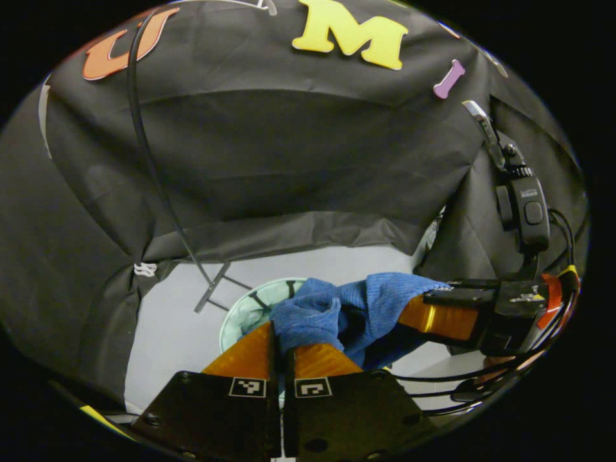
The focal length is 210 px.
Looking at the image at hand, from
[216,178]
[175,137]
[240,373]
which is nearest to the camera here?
[240,373]

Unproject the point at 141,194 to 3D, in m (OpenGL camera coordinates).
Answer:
(-0.607, 0.163, -0.561)

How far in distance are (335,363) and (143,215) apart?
89.1 cm

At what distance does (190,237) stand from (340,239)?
79.0cm

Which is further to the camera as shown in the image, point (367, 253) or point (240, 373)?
point (367, 253)

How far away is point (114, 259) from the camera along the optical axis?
2.035 ft

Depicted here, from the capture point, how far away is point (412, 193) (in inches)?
34.60

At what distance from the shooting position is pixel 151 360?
25.75 inches

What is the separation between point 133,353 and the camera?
2.091 ft

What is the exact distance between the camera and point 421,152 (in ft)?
2.301

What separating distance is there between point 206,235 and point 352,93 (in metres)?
0.869

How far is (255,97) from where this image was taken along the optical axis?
17.20 inches

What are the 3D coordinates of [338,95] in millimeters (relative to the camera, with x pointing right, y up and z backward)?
(107, 460, -487)

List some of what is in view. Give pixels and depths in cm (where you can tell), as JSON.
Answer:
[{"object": "blue knitted garment", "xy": [349, 308]}, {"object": "pale green laundry hamper", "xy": [246, 314]}, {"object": "pale grey floor", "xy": [176, 333], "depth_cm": 80.9}, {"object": "thin black rack pole", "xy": [152, 164]}]

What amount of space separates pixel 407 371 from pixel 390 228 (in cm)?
94.3

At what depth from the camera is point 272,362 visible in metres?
0.081

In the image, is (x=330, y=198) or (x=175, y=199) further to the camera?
(x=330, y=198)

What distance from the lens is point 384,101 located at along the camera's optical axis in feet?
1.692
